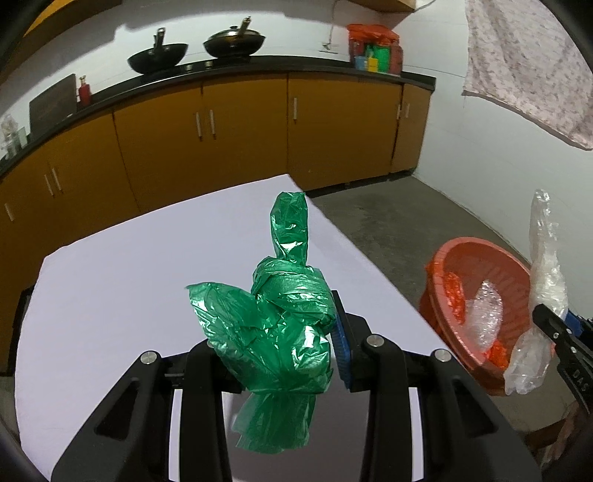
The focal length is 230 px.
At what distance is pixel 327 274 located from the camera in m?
0.25

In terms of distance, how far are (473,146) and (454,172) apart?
0.830 feet

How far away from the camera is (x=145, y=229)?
307 mm

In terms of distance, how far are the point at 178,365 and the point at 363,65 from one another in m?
1.76

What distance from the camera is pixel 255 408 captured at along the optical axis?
0.225 ft

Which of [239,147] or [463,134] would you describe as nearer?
[239,147]

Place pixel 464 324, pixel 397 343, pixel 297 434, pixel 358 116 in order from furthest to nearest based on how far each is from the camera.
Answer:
pixel 358 116, pixel 464 324, pixel 397 343, pixel 297 434

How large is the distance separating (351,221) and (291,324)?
1.11 metres

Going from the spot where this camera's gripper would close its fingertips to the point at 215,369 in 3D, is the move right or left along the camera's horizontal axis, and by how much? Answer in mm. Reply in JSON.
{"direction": "left", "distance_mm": 28}

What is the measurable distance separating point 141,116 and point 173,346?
2.835ft

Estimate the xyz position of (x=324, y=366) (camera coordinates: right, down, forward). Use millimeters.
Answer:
(10, 43, 70)

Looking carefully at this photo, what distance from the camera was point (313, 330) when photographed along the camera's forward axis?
0.249 ft

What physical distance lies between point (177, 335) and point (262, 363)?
0.17 meters

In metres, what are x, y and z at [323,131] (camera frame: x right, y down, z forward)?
(0.137, -0.547, 1.037)

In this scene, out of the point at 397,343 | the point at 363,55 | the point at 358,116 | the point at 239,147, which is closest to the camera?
the point at 397,343

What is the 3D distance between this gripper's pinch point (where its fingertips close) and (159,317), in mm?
164

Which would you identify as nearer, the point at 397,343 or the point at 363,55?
the point at 397,343

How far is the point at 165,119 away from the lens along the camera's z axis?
681mm

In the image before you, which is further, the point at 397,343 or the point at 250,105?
the point at 250,105

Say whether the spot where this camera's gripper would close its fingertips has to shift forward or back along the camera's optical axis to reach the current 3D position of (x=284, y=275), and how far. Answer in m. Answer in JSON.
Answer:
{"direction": "back", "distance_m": 0.040}

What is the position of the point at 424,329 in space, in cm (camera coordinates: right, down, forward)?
(12.7, 8.7, 18.8)

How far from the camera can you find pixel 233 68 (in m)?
0.67

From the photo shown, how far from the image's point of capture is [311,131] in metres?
1.01

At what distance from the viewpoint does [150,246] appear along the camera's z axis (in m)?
0.28

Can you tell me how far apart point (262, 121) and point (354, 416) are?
1007 mm

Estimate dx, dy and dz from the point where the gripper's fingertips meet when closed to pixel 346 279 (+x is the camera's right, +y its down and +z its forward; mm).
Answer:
(54, 7, 109)

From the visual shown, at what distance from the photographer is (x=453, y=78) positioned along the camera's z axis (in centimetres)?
93.8
